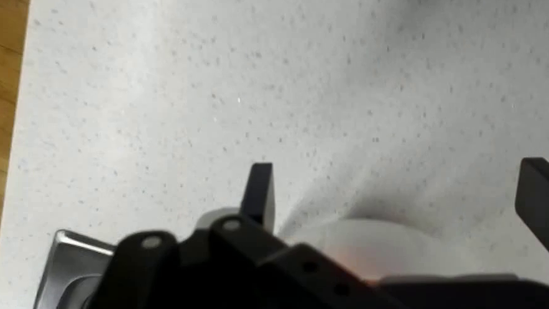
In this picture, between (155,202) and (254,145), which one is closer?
(254,145)

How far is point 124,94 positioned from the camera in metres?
0.299

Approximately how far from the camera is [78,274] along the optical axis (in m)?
0.409

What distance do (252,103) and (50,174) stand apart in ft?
0.551

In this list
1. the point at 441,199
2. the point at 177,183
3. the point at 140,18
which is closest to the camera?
the point at 140,18

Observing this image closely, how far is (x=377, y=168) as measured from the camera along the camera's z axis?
0.304 metres

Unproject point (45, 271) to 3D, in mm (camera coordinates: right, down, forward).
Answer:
(-195, 99, 413)

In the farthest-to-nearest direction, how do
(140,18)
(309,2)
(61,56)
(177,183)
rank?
(177,183) > (61,56) > (140,18) > (309,2)

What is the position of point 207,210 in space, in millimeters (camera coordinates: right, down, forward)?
(-50, 41, 348)

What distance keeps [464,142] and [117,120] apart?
22.8 centimetres

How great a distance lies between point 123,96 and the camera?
30.0cm

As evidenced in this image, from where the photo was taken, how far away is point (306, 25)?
0.832 feet

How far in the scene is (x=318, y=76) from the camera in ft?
0.888

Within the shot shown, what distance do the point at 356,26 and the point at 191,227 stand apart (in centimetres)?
20.3

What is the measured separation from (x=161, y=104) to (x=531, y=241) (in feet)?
0.913

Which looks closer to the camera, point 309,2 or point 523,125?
point 309,2

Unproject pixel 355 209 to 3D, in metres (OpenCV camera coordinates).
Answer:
(0.059, 0.040, 0.328)

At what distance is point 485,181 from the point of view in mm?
298

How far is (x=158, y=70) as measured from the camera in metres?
0.285

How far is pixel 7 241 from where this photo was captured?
40.1 centimetres

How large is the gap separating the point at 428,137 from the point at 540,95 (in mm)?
70

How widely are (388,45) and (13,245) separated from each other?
1.140ft

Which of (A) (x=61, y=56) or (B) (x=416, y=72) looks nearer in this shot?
(B) (x=416, y=72)
